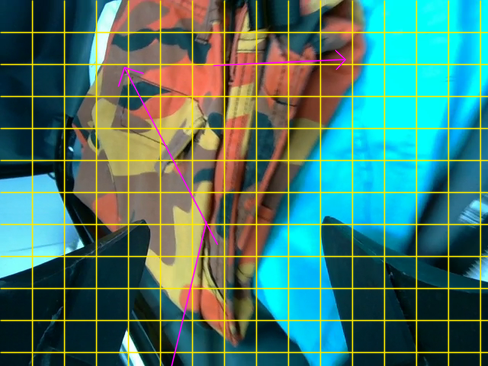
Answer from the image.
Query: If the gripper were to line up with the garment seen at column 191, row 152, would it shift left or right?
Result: Left.
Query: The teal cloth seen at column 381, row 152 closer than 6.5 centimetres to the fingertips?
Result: No.
